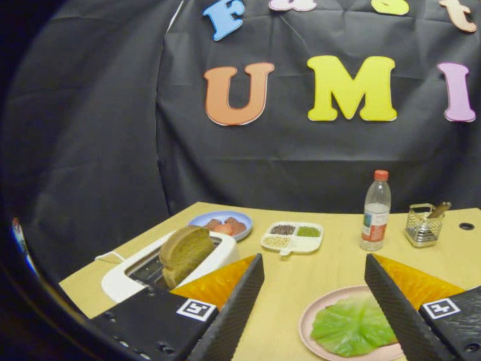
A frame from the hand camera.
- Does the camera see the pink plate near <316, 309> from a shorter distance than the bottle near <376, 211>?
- Yes
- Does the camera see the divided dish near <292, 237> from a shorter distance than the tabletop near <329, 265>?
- No
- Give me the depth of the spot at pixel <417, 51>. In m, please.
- 0.510 m
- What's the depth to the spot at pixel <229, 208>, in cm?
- 86.3 cm
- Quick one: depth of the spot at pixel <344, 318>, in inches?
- 9.9 in
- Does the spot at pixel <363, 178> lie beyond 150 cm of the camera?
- No
